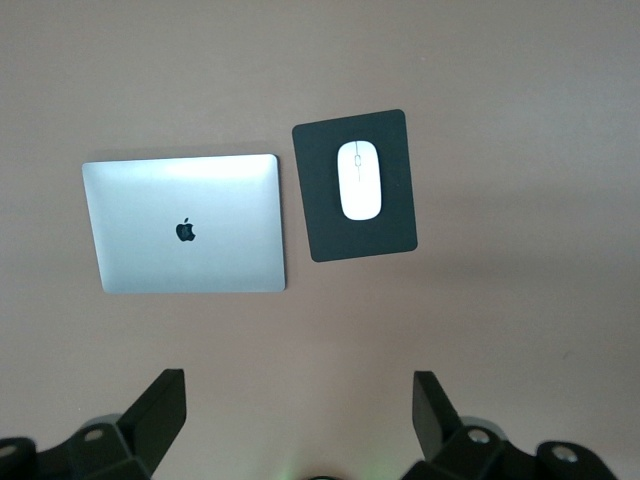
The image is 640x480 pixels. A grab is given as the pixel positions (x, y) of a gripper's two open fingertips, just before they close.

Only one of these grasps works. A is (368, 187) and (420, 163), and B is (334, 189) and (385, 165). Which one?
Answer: B

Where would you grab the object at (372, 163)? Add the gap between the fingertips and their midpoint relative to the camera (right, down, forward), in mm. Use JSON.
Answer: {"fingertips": [[331, 182], [386, 178]], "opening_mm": 81, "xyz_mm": [52, -94, 573]}

